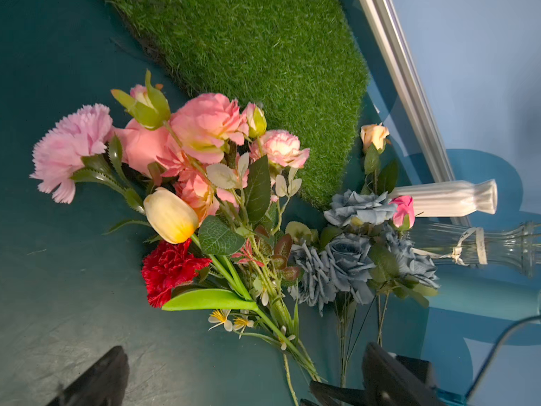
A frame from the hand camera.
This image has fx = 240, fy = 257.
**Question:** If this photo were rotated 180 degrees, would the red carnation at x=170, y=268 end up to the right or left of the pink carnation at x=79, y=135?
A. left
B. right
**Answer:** A

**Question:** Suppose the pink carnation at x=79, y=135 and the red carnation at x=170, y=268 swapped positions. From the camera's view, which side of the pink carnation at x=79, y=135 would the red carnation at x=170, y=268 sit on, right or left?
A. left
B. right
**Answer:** A

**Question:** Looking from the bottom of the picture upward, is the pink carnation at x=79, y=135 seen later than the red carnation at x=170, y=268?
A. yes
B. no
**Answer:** A

